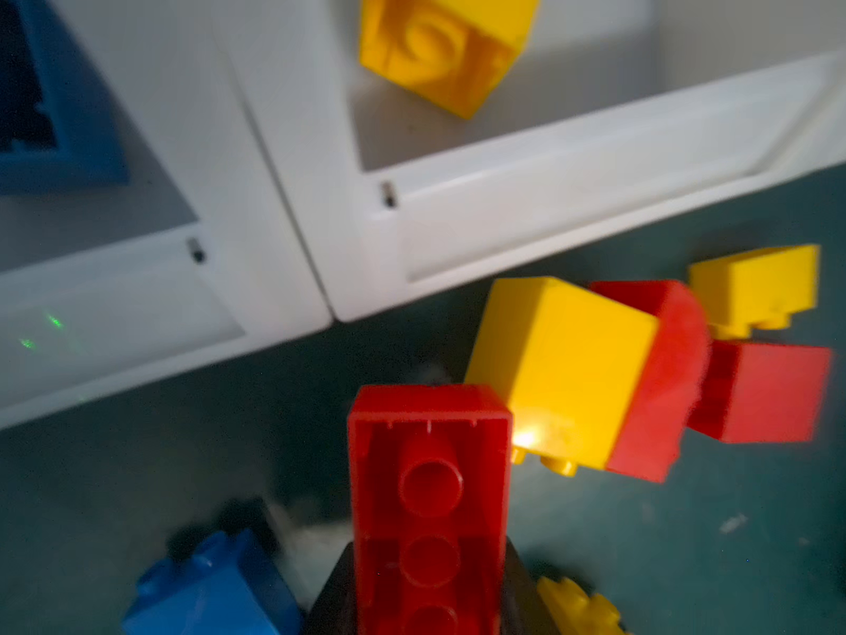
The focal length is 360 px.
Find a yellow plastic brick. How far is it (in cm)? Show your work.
Position in the image: (750, 287)
Opposite edges: (751, 251), (768, 329)
Size in pixels = sqrt((768 - 751)^2 + (329 - 251)^2) = 80 px
Actual size: about 2.6 cm
Depth = focal length * actual size / size in pixels = 360 * 2.6 / 80 = 11.7 cm
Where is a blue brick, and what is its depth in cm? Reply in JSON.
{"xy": [224, 591], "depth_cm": 9.6}
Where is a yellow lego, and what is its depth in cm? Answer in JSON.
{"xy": [563, 345], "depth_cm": 8.6}
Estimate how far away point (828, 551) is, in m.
0.16
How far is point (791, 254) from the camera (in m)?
0.11
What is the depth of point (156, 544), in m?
0.10
